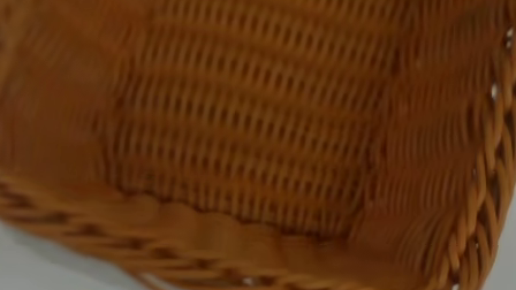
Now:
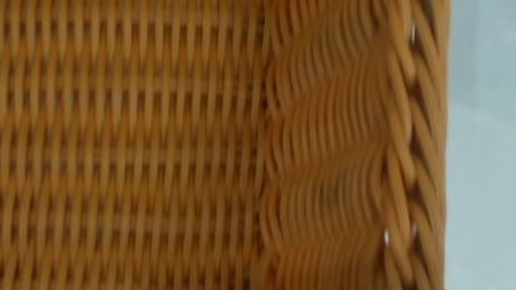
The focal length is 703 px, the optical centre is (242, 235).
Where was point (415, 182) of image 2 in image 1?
out of view
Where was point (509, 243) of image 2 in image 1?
out of view
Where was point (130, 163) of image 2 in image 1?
out of view
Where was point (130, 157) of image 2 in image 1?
out of view
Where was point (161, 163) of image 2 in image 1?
out of view
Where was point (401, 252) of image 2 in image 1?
out of view
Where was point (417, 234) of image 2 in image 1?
out of view
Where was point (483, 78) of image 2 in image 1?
out of view
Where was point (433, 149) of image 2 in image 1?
out of view
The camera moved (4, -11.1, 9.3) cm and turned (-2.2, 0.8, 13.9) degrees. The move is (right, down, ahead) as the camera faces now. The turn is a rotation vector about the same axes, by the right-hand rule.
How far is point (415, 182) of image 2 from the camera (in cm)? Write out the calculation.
Same point in image 1: out of view, so can't triangulate
Depth by eye ≈ 17.0 cm
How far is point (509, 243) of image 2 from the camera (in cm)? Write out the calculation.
Same point in image 1: out of view, so can't triangulate
Depth by eye ≈ 26.4 cm
